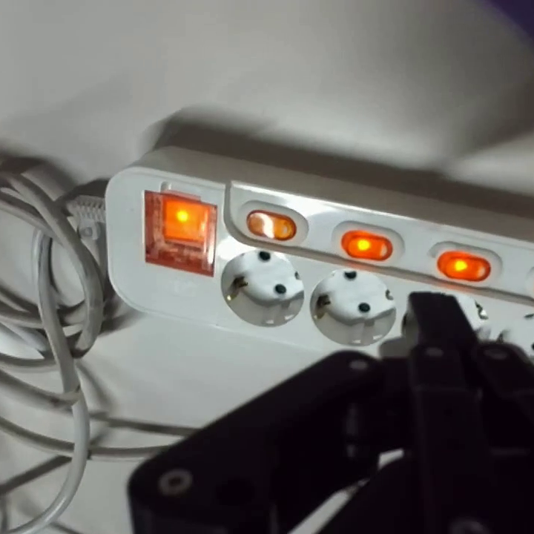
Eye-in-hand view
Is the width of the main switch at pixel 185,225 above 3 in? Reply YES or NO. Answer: NO
